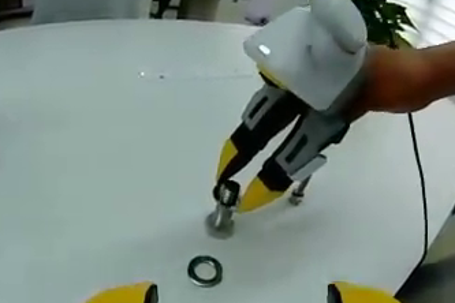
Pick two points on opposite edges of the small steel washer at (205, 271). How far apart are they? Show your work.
True span ≈ 3.5 cm
Opposite edges: (187, 271), (222, 271)
Span in pixels = 222 - 187 = 35 px
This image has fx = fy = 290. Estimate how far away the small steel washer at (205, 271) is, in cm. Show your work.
Depth = focal length · true span / span in pixels = 290 · 3.5 / 35 = 29.0 cm
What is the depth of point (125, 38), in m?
0.797
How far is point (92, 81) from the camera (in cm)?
53.3
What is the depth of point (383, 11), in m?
0.806
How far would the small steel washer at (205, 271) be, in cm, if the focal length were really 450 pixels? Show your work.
Depth = focal length · true span / span in pixels = 450 · 3.5 / 35 = 45.0 cm
